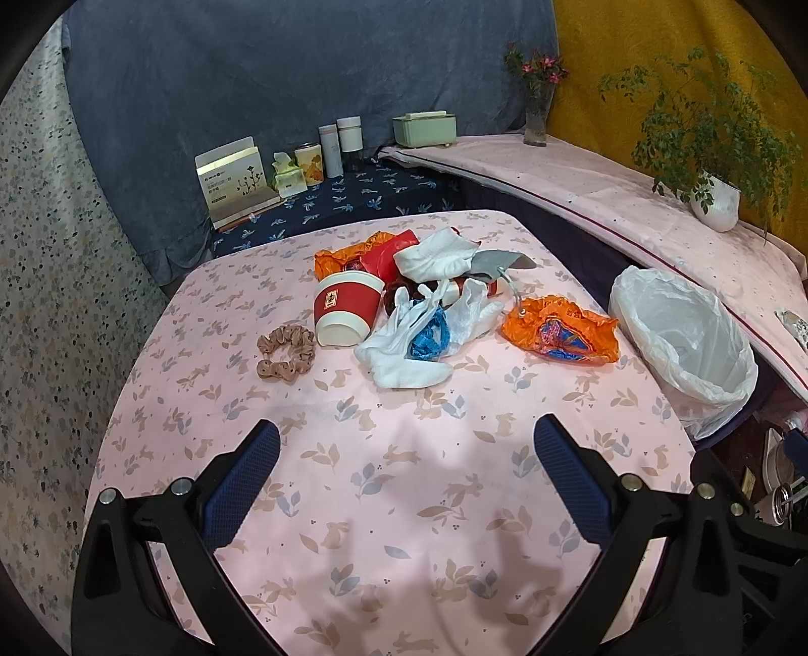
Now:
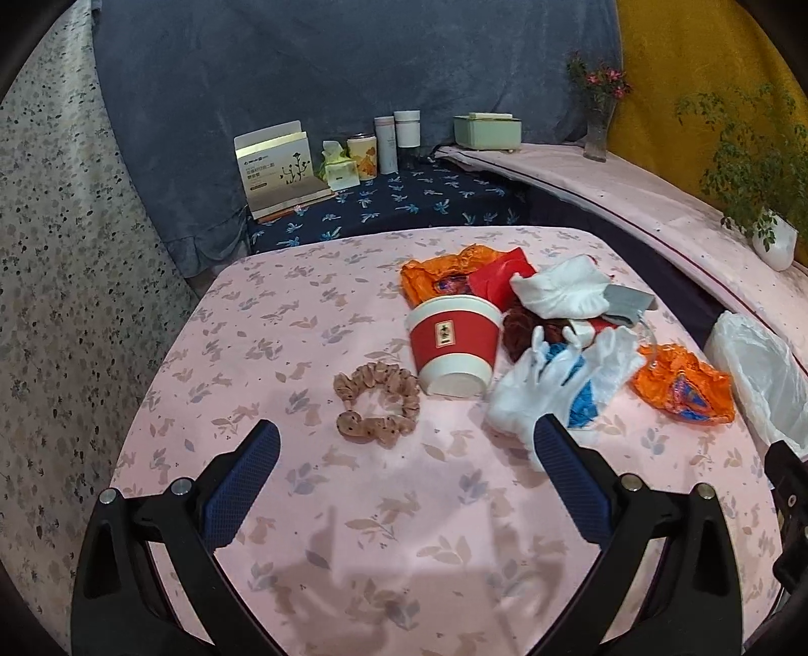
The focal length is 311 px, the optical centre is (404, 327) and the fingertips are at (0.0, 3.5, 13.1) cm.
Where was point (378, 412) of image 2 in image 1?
[285, 360]
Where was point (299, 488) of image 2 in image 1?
[230, 415]
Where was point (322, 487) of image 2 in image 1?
[245, 413]
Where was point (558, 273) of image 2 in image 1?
[425, 244]
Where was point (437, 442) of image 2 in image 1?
[324, 378]
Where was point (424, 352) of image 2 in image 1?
[318, 315]
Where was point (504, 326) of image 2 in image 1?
[384, 292]
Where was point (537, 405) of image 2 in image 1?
[390, 345]
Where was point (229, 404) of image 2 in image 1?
[189, 368]
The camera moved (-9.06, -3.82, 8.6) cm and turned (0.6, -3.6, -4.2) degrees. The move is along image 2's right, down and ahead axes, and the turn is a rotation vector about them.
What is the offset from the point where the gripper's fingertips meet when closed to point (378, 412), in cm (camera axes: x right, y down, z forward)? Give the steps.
Same point in image 1: (285, 360)
Lens distortion: too large to triangulate
Estimated depth: about 24.7 cm
Right of the camera: about -2.1 cm
Down from the camera: about 7.0 cm
Offset = (right, down, depth) - fingertips = (-2.1, 7.0, 24.7) - (0.0, 3.5, 13.1) = (-2.1, 3.5, 11.6) cm
Is that point where the fingertips would close? no
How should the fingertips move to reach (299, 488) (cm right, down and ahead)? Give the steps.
Same point in image 1: (230, 415)
Lens distortion: too large to triangulate
Estimated depth: about 19.9 cm
Right of the camera: about -7.8 cm
Down from the camera: about 11.9 cm
Offset = (right, down, depth) - fingertips = (-7.8, 11.9, 19.9) - (0.0, 3.5, 13.1) = (-7.8, 8.4, 6.8) cm
Is that point where the fingertips would close? no
